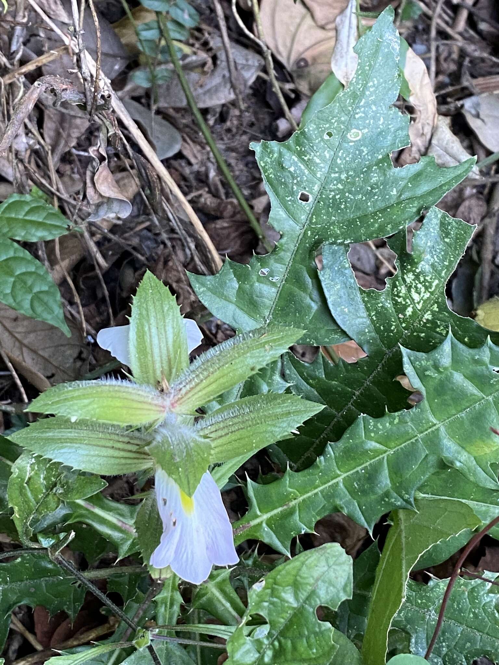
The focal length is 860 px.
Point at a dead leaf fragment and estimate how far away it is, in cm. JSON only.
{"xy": [104, 185], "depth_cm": 35.2}
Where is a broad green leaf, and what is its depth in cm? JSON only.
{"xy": [330, 196], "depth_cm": 34.2}
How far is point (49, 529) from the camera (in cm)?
32.2
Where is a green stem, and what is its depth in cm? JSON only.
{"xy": [210, 135], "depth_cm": 42.4}
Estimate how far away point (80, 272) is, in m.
0.410
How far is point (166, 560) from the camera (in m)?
0.258
